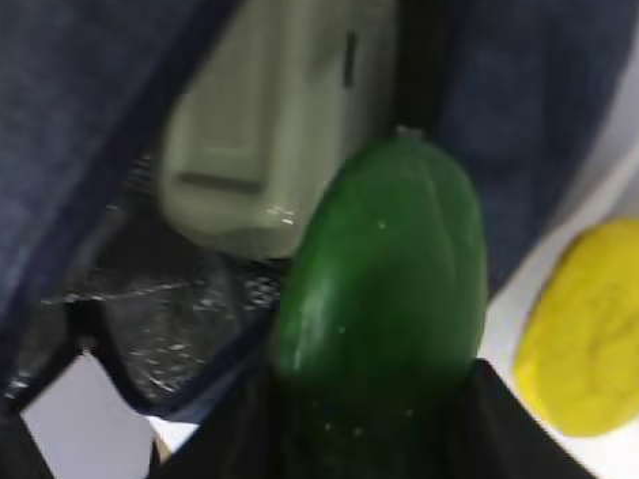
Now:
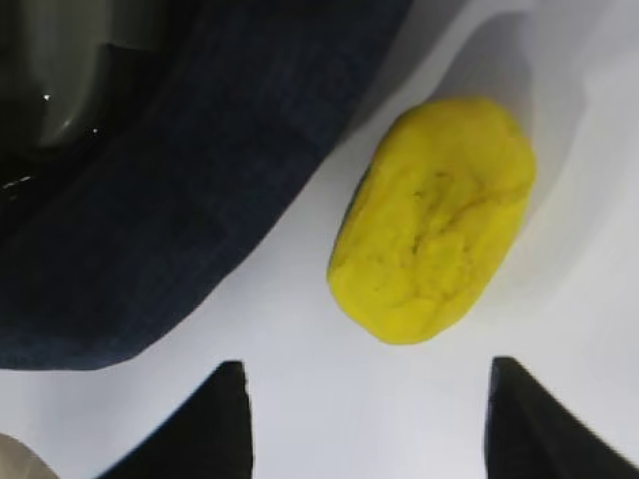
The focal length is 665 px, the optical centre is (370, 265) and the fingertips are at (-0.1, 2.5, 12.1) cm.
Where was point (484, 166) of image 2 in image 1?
out of view
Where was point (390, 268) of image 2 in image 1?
[568, 367]
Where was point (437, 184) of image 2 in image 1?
[610, 294]
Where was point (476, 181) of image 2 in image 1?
out of view
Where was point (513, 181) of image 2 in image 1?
out of view
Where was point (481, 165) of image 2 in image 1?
out of view
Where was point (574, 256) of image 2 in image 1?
out of view
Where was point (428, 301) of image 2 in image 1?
[604, 398]
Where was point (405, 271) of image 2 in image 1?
[582, 370]
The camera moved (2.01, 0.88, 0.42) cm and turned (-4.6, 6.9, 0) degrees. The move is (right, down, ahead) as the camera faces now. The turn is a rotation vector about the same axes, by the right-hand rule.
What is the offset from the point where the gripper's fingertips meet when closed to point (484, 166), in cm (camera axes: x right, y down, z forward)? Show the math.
In image 1: out of view, so can't triangulate
Estimated depth: about 19.0 cm
Right of the camera = (x - centre x) * depth / focal length = (484 - 370) * 19.0 / 665 = 3.3 cm
Down from the camera = (y - centre y) * depth / focal length = (166 - 265) * 19.0 / 665 = -2.8 cm
Offset = (right, down, depth) - fingertips = (3.3, -2.8, 19.0) - (-0.1, 2.5, 12.1) = (3.4, -5.3, 6.9) cm
Is that point where the fingertips would close? no
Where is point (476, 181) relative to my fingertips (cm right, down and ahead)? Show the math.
In image 1: out of view, so can't triangulate
Estimated depth: about 19.0 cm
Right of the camera = (x - centre x) * depth / focal length = (476 - 370) * 19.0 / 665 = 3.0 cm
Down from the camera = (y - centre y) * depth / focal length = (181 - 265) * 19.0 / 665 = -2.4 cm
Offset = (right, down, depth) - fingertips = (3.0, -2.4, 19.0) - (-0.1, 2.5, 12.1) = (3.1, -4.9, 6.9) cm
Is that point where the fingertips would close? no
